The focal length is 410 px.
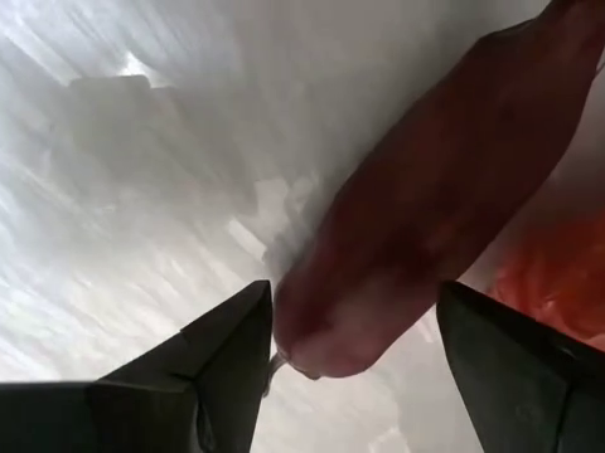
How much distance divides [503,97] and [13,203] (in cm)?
14.1

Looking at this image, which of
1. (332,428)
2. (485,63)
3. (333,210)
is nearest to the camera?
(485,63)

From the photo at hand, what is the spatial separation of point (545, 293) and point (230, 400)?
0.350 ft

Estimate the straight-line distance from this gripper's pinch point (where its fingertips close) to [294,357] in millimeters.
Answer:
33

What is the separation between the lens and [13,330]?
0.14 metres

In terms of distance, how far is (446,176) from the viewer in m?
0.11

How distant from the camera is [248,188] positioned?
132 mm

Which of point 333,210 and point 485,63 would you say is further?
point 333,210

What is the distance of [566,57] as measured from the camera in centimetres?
10.0

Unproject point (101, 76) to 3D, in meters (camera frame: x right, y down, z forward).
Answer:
(-0.054, -0.041, 0.111)

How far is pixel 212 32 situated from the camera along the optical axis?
0.11m

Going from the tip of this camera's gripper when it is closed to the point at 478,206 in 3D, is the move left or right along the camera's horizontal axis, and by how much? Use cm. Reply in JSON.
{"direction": "right", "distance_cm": 3.5}

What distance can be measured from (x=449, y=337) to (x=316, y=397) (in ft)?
0.33

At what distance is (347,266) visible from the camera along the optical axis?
0.12 m

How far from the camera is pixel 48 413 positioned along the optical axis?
36mm

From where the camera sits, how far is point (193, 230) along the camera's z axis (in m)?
0.14

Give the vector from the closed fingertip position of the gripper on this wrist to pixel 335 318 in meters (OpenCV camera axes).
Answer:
(-0.004, 0.008, 0.013)

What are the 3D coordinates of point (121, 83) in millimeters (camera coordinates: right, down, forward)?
(-49, -39, 113)

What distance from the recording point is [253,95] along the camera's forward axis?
119mm

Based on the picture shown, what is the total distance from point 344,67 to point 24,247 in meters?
0.11

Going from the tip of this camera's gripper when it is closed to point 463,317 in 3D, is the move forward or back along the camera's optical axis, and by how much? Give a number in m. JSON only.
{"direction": "back", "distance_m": 0.021}

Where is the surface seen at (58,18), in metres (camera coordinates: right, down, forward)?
(-0.061, -0.053, 0.104)

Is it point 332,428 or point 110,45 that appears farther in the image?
point 332,428

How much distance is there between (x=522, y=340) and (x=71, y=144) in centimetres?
12.3

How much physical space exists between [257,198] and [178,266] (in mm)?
36

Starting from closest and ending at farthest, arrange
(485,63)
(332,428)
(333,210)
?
(485,63) → (333,210) → (332,428)

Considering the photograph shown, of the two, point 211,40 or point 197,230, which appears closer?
point 211,40
